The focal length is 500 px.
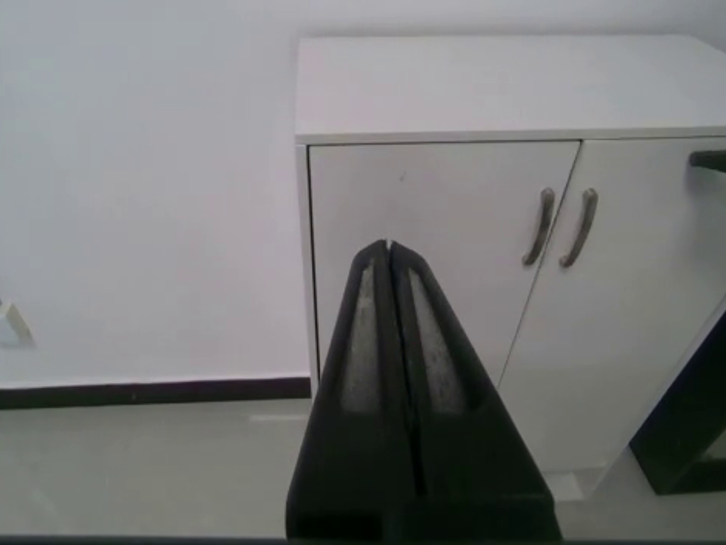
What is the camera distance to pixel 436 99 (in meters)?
0.52

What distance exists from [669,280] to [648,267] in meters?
0.05

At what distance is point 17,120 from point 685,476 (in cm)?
138.4

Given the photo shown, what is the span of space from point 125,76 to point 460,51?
1.532 ft

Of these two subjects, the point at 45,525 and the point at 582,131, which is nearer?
the point at 582,131

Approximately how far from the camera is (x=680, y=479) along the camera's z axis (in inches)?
40.31

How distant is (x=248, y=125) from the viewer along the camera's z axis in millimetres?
770

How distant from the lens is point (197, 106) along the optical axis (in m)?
0.75

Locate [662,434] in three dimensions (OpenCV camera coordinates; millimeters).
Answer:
(610, 332, 1035)

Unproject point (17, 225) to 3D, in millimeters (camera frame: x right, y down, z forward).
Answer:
(-596, -81, 847)

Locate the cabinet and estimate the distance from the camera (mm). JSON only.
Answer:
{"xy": [472, 228], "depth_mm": 552}

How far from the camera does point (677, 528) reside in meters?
1.03

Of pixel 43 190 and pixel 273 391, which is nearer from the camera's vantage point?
pixel 43 190

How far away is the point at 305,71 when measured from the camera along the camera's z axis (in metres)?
0.58

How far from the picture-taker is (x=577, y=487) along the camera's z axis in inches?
43.01

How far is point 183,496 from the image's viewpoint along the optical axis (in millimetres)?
1045

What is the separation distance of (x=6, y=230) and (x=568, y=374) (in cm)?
95.8

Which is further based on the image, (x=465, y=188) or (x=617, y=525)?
(x=617, y=525)
